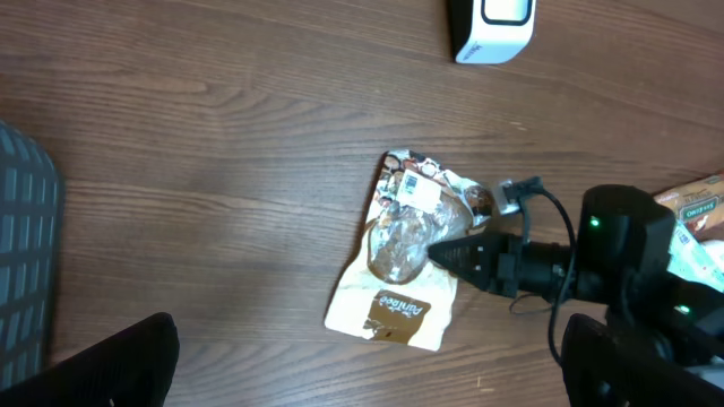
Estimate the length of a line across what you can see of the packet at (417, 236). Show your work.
True size ~ 23.0 cm
Endpoints: (380, 339), (443, 168)
Apparent size = sqrt((443 - 380)**2 + (339 - 168)**2) = 182 px
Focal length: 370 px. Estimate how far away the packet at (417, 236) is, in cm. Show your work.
Depth = focal length * true size / apparent size = 370 * 23.0 / 182 = 46.8 cm
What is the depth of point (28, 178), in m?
0.285
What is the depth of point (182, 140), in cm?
40.0
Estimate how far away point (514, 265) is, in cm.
38.3
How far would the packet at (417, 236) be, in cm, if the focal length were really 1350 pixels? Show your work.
Depth = focal length * true size / apparent size = 1350 * 23.0 / 182 = 170.6 cm
